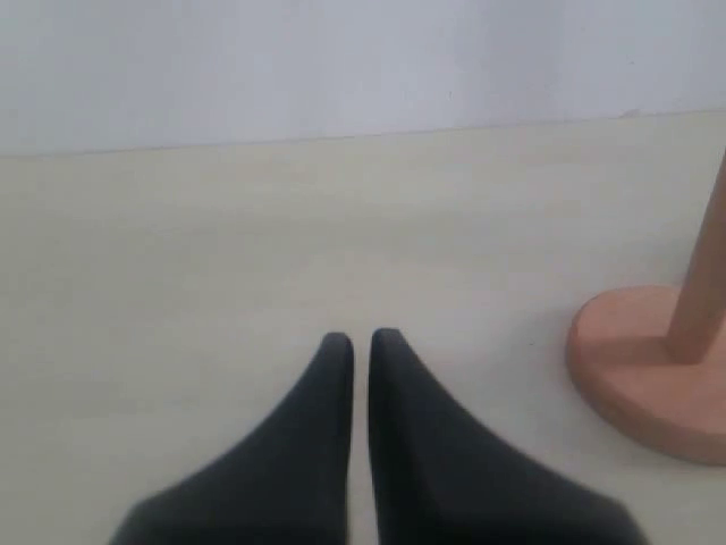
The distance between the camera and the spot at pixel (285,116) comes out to 63.3 cm.
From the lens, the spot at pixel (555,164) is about 56.7 cm away.
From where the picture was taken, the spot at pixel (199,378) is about 34.7 cm away.
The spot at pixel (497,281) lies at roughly 41.2 cm from the camera.
